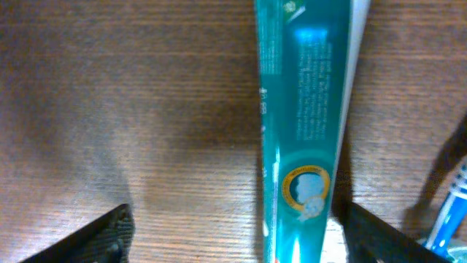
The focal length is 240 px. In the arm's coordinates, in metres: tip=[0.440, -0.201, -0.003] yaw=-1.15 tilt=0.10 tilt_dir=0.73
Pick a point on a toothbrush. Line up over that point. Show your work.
Toothbrush: pixel (453, 211)
Spot straight below the gripper: (231, 210)
Error right in the image: about 0.079 m
Error up in the image: about 0.010 m
Image right, in the arm's axes = (cos(yaw), sin(yaw)) = (cos(-1.15), sin(-1.15)) = (0.408, -0.913)
Image up, in the arm's axes = (-sin(yaw), cos(yaw)) = (0.913, 0.408)
Move = error right * image right + error up * image up = 0.079 * (0.408, -0.913) + 0.010 * (0.913, 0.408) = (0.041, -0.068) m
Goal = tip + move = (0.440, -0.201) + (0.041, -0.068) = (0.481, -0.269) m
Length of the move = sqrt(0.041^2 + (-0.068)^2) = 0.079 m
Lined up before moving (within 0.02 m)? 0.079 >= 0.02, so no
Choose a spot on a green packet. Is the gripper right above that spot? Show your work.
Green packet: pixel (310, 29)
Spot straight below the gripper: (231, 210)
Error right in the image: about 0.022 m
Error up in the image: about 0.069 m
Image right, in the arm's axes = (cos(yaw), sin(yaw)) = (cos(-1.15), sin(-1.15)) = (0.408, -0.913)
Image up, in the arm's axes = (-sin(yaw), cos(yaw)) = (0.913, 0.408)
Move = error right * image right + error up * image up = 0.022 * (0.408, -0.913) + 0.069 * (0.913, 0.408) = (0.072, 0.008) m
Goal = tip + move = (0.440, -0.201) + (0.072, 0.008) = (0.512, -0.193) m
Length of the move = sqrt(0.072^2 + 0.008^2) = 0.072 m
Lined up (within 0.02 m)? 0.072 >= 0.02, so no
